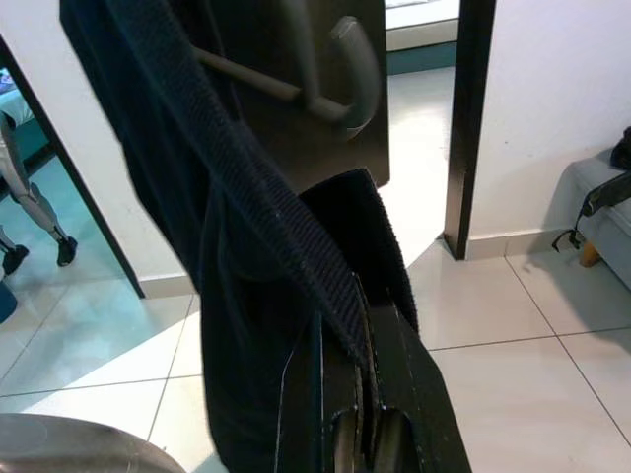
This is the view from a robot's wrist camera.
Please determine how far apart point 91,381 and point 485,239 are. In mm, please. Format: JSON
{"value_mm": 1152}
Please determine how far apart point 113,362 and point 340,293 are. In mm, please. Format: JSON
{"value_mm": 1231}
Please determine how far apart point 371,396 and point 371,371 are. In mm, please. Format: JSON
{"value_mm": 4}
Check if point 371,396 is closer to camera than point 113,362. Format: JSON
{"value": true}
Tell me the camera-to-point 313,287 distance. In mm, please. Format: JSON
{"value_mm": 75}
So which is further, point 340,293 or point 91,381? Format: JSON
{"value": "point 91,381"}
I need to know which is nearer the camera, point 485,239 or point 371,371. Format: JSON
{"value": "point 371,371"}
